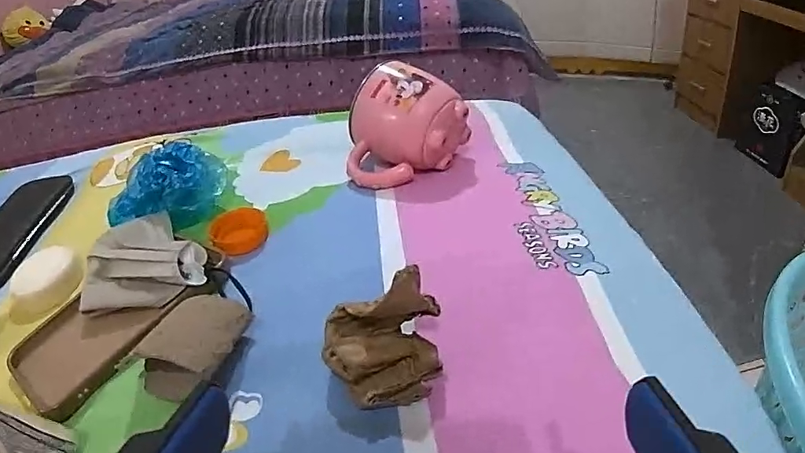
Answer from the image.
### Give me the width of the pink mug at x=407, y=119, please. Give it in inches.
3.6 in

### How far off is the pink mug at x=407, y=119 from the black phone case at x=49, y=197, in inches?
13.0 in

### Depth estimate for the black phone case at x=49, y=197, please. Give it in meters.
0.340 m

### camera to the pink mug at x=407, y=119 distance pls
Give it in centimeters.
33.8 cm

